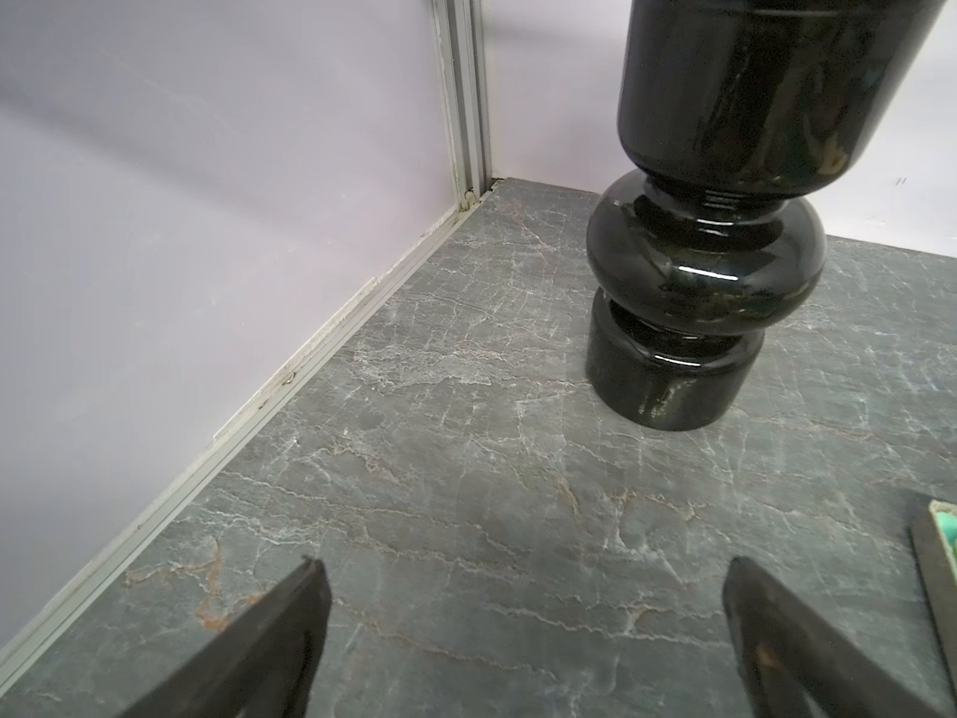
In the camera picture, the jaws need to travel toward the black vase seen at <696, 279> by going up.
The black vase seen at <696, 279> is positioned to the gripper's right.
